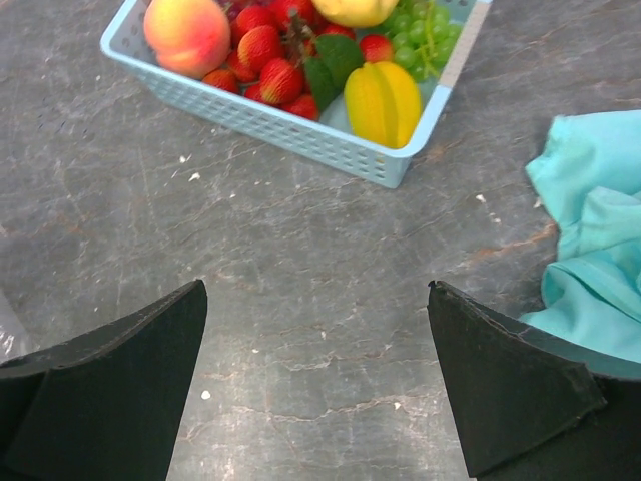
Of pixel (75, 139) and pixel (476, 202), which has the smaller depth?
pixel (476, 202)

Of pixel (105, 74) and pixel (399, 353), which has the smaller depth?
pixel (399, 353)

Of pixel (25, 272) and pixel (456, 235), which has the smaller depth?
pixel (456, 235)

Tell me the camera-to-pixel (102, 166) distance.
40.6cm

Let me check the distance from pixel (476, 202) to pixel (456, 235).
3.5cm

